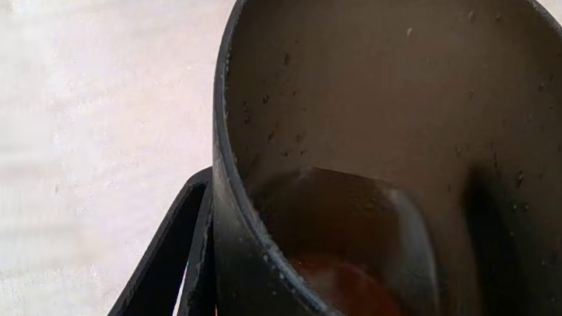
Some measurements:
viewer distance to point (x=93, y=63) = 11.5 inches
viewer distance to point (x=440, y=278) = 4.1 inches
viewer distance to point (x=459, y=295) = 3.9 inches
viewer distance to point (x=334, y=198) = 4.7 inches
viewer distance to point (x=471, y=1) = 3.4 inches
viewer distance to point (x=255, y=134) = 3.9 inches
